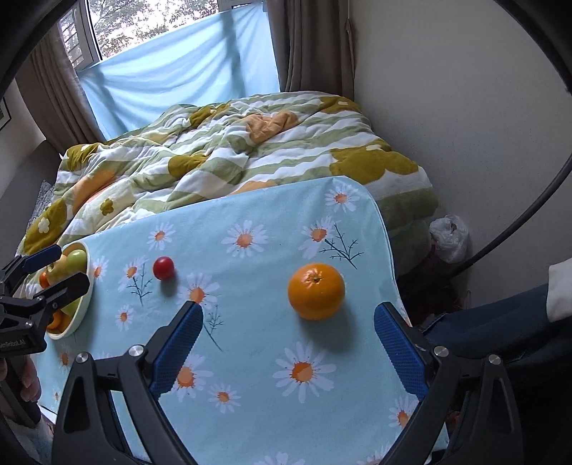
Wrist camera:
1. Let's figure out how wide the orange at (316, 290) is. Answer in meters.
Probably around 0.057 meters.
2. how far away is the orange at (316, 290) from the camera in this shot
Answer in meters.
Close to 0.199 meters.
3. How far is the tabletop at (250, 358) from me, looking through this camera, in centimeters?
About 21.2 centimeters.
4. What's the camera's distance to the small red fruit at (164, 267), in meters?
The depth is 0.256 meters.
